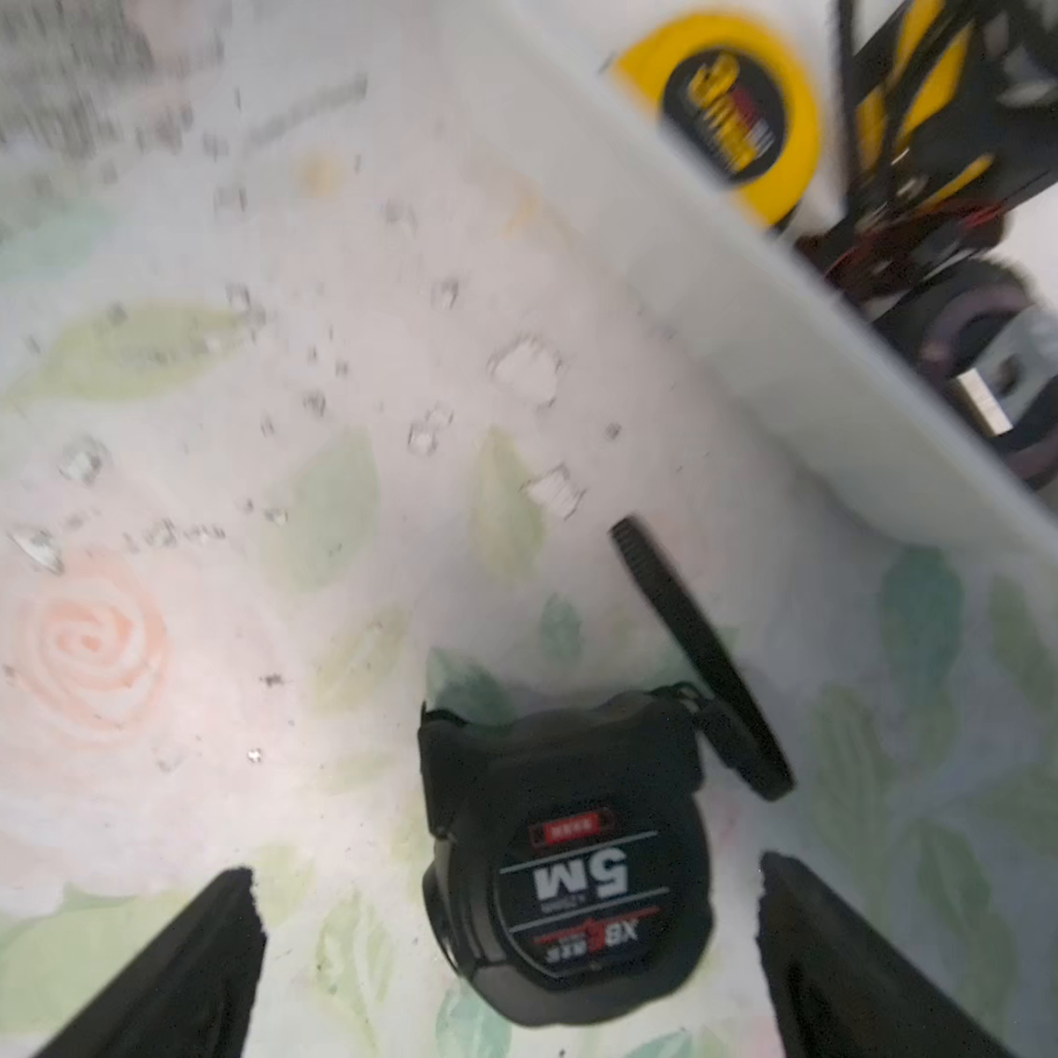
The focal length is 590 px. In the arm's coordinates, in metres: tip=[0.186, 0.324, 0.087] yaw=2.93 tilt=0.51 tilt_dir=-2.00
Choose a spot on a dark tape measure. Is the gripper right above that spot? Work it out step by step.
Dark tape measure: pixel (994, 384)
Where the gripper would land: (475, 793)
Offset right in the picture ≈ 0.135 m
Offset up in the picture ≈ 0.094 m
Picture right, in the arm's axes = (cos(yaw), sin(yaw)) = (cos(2.93), sin(2.93)) = (-0.978, 0.210)
Picture up, in the arm's axes = (-sin(yaw), cos(yaw)) = (-0.210, -0.978)
Move = offset right * picture right + offset up * picture up = 0.135 * (-0.978, 0.210) + 0.094 * (-0.210, -0.978) = (-0.152, -0.064) m
Goal = tip + move = (0.186, 0.324) + (-0.152, -0.064) = (0.034, 0.260) m
Length of the move = sqrt((-0.152)^2 + (-0.064)^2) = 0.165 m
Lined up (within 0.02 m)? 0.165 >= 0.02, so no
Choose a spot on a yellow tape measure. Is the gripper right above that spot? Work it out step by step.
Yellow tape measure: pixel (720, 118)
Where the gripper would land: (475, 793)
Offset right in the picture ≈ 0.064 m
Offset up in the picture ≈ 0.160 m
Picture right, in the arm's axes = (cos(yaw), sin(yaw)) = (cos(2.93), sin(2.93)) = (-0.978, 0.210)
Picture up, in the arm's axes = (-sin(yaw), cos(yaw)) = (-0.210, -0.978)
Move = offset right * picture right + offset up * picture up = 0.064 * (-0.978, 0.210) + 0.160 * (-0.210, -0.978) = (-0.096, -0.143) m
Goal = tip + move = (0.186, 0.324) + (-0.096, -0.143) = (0.090, 0.181) m
Length of the move = sqrt((-0.096)^2 + (-0.143)^2) = 0.172 m
Lined up (within 0.02 m)? 0.172 >= 0.02, so no
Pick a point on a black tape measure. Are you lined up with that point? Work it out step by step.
Black tape measure: pixel (568, 881)
Where the gripper would land: (475, 793)
Offset right in the picture ≈ 0.020 m
Offset up in the picture ≈ -0.018 m
Picture right, in the arm's axes = (cos(yaw), sin(yaw)) = (cos(2.93), sin(2.93)) = (-0.978, 0.210)
Picture up, in the arm's axes = (-sin(yaw), cos(yaw)) = (-0.210, -0.978)
Move = offset right * picture right + offset up * picture up = 0.020 * (-0.978, 0.210) + (-0.018) * (-0.210, -0.978) = (-0.016, 0.022) m
Goal = tip + move = (0.186, 0.324) + (-0.016, 0.022) = (0.170, 0.346) m
Length of the move = sqrt((-0.016)^2 + 0.022^2) = 0.027 m
Lined up (within 0.02 m)? 0.027 >= 0.02, so no
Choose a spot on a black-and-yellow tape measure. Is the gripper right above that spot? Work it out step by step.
Black-and-yellow tape measure: pixel (958, 93)
Where the gripper would land: (475, 793)
Offset right in the picture ≈ 0.128 m
Offset up in the picture ≈ 0.168 m
Picture right, in the arm's axes = (cos(yaw), sin(yaw)) = (cos(2.93), sin(2.93)) = (-0.978, 0.210)
Picture up, in the arm's axes = (-sin(yaw), cos(yaw)) = (-0.210, -0.978)
Move = offset right * picture right + offset up * picture up = 0.128 * (-0.978, 0.210) + 0.168 * (-0.210, -0.978) = (-0.160, -0.137) m
Goal = tip + move = (0.186, 0.324) + (-0.160, -0.137) = (0.026, 0.187) m
Length of the move = sqrt((-0.160)^2 + (-0.137)^2) = 0.211 m
Lined up (within 0.02 m)? 0.211 >= 0.02, so no
